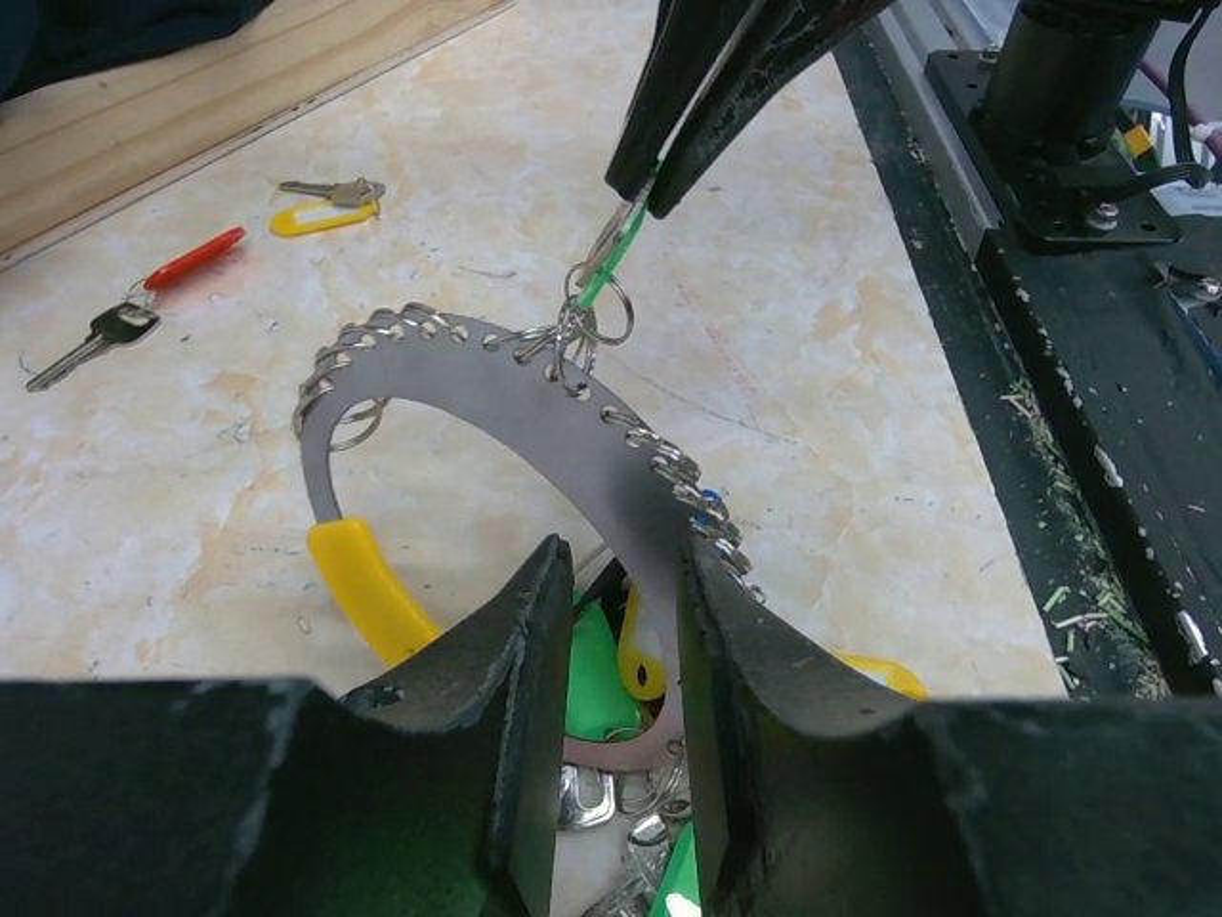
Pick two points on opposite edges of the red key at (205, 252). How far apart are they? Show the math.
Actual size ≈ 4.7 cm
Opposite edges: (145, 289), (243, 230)
Apparent size = √((243 − 145)² + (289 − 230)²) = 114 px
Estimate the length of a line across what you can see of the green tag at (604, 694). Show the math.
Actual size ≈ 3.2 cm
Opposite edges: (604, 616), (604, 740)
Apparent size = 740 − 616 = 124 px
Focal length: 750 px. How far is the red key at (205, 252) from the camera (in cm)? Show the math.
Depth = focal length × actual size / apparent size = 750 × 4.7 / 114 = 30.9 cm
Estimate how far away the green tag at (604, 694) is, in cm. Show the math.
Depth = focal length × actual size / apparent size = 750 × 3.2 / 124 = 19.4 cm
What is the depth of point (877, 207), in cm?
36.3
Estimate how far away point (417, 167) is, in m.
0.382
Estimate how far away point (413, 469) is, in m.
0.256
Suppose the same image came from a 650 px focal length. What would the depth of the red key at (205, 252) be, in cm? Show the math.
Depth = focal length × actual size / apparent size = 650 × 4.7 / 114 = 26.8 cm
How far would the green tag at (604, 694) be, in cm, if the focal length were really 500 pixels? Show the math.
Depth = focal length × actual size / apparent size = 500 × 3.2 / 124 = 12.9 cm
